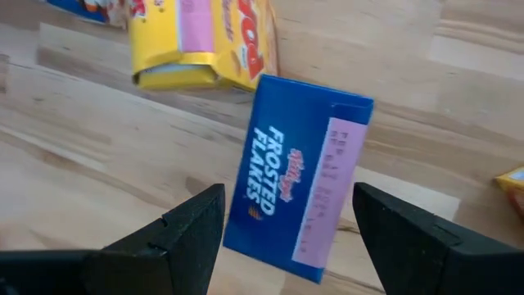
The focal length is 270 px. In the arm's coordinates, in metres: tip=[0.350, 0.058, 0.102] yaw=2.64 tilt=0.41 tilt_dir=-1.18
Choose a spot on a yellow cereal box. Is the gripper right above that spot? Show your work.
Yellow cereal box: pixel (205, 40)
Going straight down, the gripper lands at: (292, 193)
Gap right in the picture: about -0.031 m
Gap up in the picture: about 0.059 m
Picture right, in the arm's axes = (cos(yaw), sin(yaw)) = (cos(2.64), sin(2.64)) = (-0.877, 0.481)
Picture up, in the arm's axes = (-sin(yaw), cos(yaw)) = (-0.481, -0.877)
Move = gap right * picture right + gap up * picture up = -0.031 * (-0.877, 0.481) + 0.059 * (-0.481, -0.877) = (-0.001, -0.067) m
Goal = tip + move = (0.350, 0.058) + (-0.001, -0.067) = (0.349, -0.009) m
Distance to move = sqrt((-0.001)^2 + (-0.067)^2) = 0.067 m
Lined up (within 0.02 m)? 0.067 >= 0.02, so no
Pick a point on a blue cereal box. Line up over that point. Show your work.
Blue cereal box: pixel (309, 118)
Going straight down, the gripper lands at: (292, 193)
Gap right in the picture: about 0.008 m
Gap up in the picture: about 0.031 m
Picture right, in the arm's axes = (cos(yaw), sin(yaw)) = (cos(2.64), sin(2.64)) = (-0.877, 0.481)
Picture up, in the arm's axes = (-sin(yaw), cos(yaw)) = (-0.481, -0.877)
Move = gap right * picture right + gap up * picture up = 0.008 * (-0.877, 0.481) + 0.031 * (-0.481, -0.877) = (-0.022, -0.023) m
Goal = tip + move = (0.350, 0.058) + (-0.022, -0.023) = (0.328, 0.035) m
Distance to move = sqrt((-0.022)^2 + (-0.023)^2) = 0.032 m
Lined up to begin with (within 0.02 m)? 0.032 >= 0.02, so no
